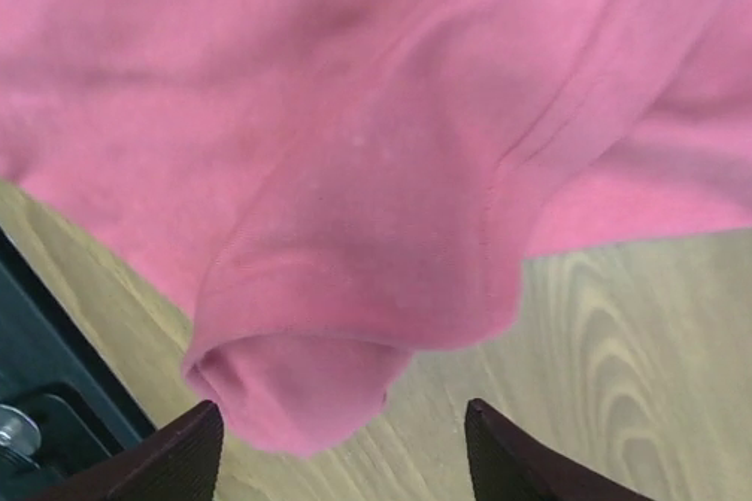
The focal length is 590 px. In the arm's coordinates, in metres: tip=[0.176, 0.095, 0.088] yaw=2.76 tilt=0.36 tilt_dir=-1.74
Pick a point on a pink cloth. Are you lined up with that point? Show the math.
Pink cloth: pixel (331, 160)
Spot straight below the gripper: (349, 359)
Gap right in the picture ≈ -0.004 m
Gap up in the picture ≈ 0.056 m
Picture right, in the arm's axes = (cos(yaw), sin(yaw)) = (cos(2.76), sin(2.76)) = (-0.928, 0.372)
Picture up, in the arm's axes = (-sin(yaw), cos(yaw)) = (-0.372, -0.928)
Move = gap right · picture right + gap up · picture up = -0.004 · (-0.928, 0.372) + 0.056 · (-0.372, -0.928) = (-0.017, -0.053) m
Target = tip + move = (0.176, 0.095) + (-0.017, -0.053) = (0.159, 0.042) m
Length of the move = √((-0.017)² + (-0.053)²) = 0.056 m
Lined up (within 0.02 m)? 0.056 ≥ 0.02, so no
